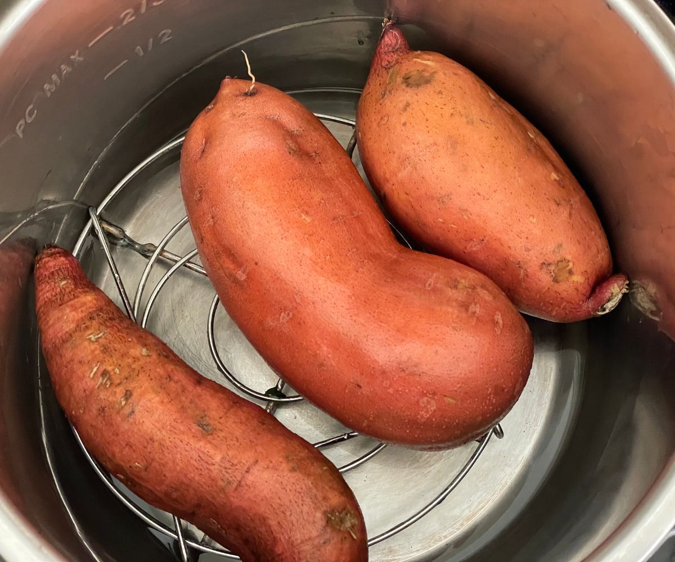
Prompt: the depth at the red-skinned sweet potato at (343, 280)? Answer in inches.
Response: The depth is 10.2 inches.

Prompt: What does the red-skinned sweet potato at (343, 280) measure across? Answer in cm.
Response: Just about 6.0 centimetres.

